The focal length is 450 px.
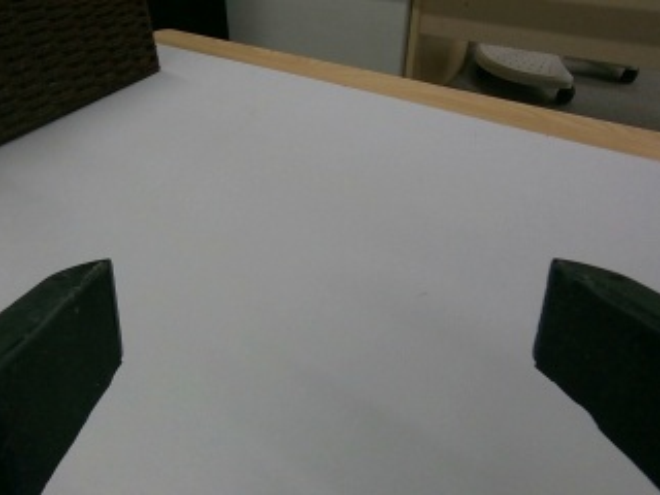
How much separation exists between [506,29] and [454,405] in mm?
1348

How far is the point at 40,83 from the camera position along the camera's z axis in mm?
400

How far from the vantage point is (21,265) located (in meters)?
0.277

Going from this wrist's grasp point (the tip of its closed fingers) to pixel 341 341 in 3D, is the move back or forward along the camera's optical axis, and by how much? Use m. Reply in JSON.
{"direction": "forward", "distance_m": 0.129}

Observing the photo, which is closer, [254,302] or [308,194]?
[254,302]

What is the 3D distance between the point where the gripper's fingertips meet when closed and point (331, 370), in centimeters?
12.7

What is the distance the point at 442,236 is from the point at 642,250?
12.0 cm

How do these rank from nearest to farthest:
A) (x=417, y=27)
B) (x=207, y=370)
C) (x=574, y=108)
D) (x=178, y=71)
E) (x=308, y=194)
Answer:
(x=207, y=370) < (x=308, y=194) < (x=178, y=71) < (x=417, y=27) < (x=574, y=108)

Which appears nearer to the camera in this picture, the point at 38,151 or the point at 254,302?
the point at 254,302

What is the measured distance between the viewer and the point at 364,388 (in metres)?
0.221

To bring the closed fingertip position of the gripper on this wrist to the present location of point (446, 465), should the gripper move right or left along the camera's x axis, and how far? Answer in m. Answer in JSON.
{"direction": "right", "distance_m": 0.052}

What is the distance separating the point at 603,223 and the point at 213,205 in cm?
26.7

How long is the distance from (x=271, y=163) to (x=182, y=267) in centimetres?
12.8

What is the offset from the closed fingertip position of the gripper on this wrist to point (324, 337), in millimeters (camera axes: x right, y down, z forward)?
(-1, 40, 130)

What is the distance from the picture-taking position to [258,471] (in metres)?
0.190

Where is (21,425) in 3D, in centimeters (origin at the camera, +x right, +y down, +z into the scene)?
(-4.5, 2.6, 6.1)

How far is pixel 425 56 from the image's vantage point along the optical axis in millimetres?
1544

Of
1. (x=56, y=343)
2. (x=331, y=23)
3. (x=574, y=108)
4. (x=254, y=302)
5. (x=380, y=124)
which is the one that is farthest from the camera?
(x=574, y=108)

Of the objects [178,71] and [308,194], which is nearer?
[308,194]

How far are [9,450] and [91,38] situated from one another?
48.3 cm

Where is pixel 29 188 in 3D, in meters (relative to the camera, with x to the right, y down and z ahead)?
(-0.244, -0.048, 0.340)

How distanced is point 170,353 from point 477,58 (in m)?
1.874

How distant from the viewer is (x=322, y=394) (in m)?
0.218

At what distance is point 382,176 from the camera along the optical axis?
35.3 centimetres

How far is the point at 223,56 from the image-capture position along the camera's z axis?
0.571 metres

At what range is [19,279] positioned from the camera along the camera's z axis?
268 millimetres

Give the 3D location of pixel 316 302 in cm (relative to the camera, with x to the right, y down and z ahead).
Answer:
(-0.8, 3.2, 26.1)
